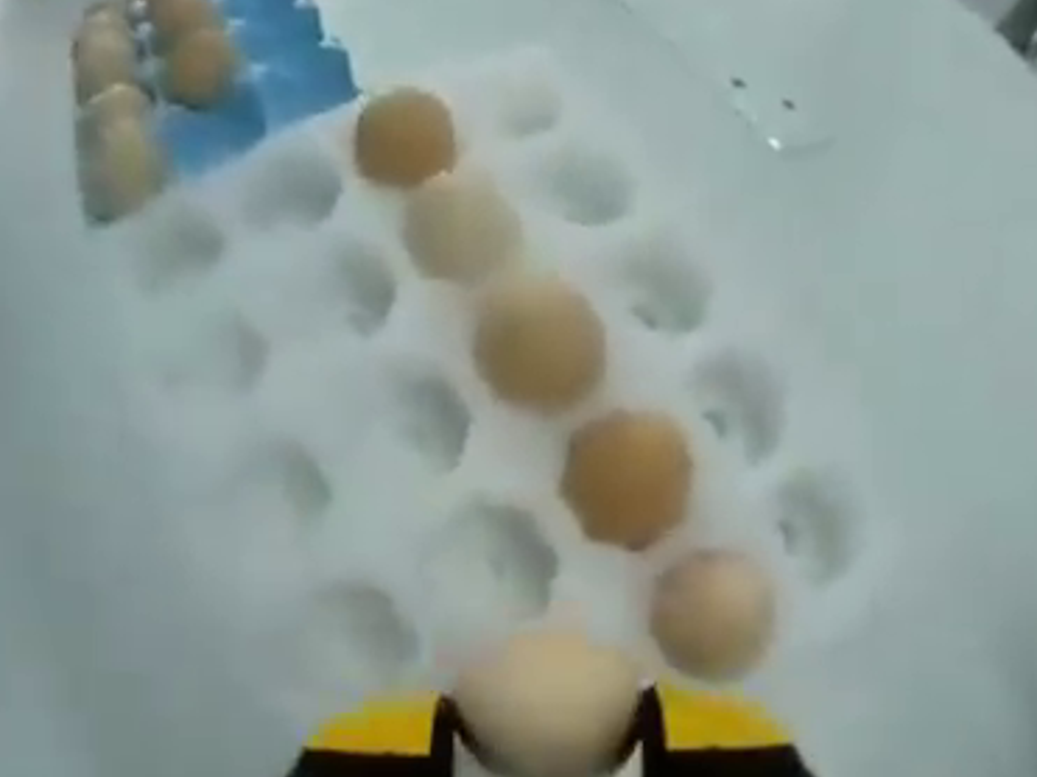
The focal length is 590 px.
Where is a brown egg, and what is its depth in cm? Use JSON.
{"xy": [627, 482], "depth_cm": 17.0}
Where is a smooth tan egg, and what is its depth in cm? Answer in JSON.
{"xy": [714, 596], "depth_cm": 16.1}
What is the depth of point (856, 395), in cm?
24.4
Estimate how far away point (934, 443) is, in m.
0.244
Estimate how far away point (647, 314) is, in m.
0.211
